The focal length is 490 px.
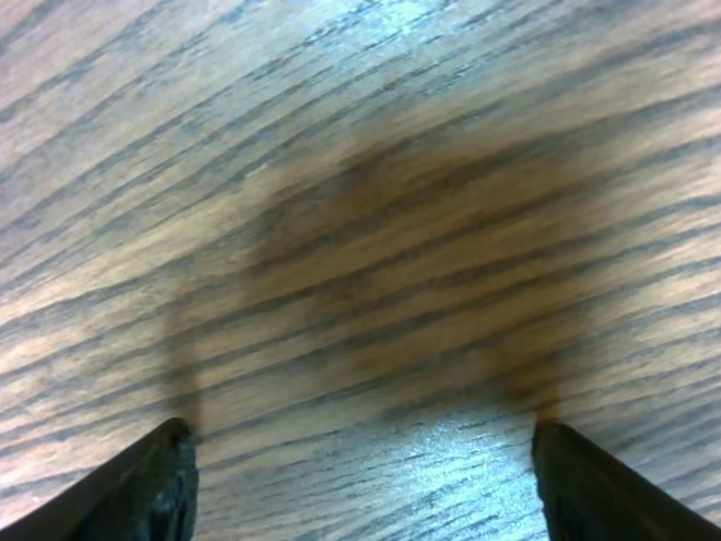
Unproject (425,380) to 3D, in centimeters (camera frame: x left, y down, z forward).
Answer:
(-1.3, 2.1, 9.4)

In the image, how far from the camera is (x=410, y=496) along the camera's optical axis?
0.333 ft

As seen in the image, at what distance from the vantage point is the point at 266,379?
0.321 ft

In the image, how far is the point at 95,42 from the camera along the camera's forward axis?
3.34 inches

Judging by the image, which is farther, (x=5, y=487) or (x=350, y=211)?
(x=5, y=487)

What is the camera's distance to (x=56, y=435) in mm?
107

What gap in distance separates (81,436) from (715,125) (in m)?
0.14

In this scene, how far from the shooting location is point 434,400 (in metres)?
0.10

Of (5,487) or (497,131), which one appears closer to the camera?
(497,131)

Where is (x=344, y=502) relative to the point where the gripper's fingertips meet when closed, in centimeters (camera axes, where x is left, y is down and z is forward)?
(0.7, 1.5, 0.9)

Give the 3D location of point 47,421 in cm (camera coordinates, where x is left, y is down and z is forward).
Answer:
(6.7, 3.2, 10.6)

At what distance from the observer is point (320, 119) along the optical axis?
0.276 feet

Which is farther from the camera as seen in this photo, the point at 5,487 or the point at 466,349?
the point at 5,487

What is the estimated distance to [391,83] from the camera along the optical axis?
0.267 ft

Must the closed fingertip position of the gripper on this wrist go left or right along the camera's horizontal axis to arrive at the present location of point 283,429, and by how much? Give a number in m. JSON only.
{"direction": "left", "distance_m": 0.019}

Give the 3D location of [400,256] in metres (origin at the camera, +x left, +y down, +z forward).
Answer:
(-0.007, -0.003, 0.089)

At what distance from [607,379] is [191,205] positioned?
0.08 metres

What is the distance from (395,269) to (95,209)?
0.06 m

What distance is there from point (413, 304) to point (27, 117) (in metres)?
0.08

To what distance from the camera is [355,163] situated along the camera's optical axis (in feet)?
0.28

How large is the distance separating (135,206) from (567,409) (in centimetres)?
9.0

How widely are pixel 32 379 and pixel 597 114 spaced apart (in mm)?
121

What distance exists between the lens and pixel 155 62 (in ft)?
0.28

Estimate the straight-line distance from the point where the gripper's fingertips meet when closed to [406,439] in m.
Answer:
0.007

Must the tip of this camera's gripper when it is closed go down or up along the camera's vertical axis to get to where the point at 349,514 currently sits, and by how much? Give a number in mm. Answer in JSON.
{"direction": "down", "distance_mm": 18}
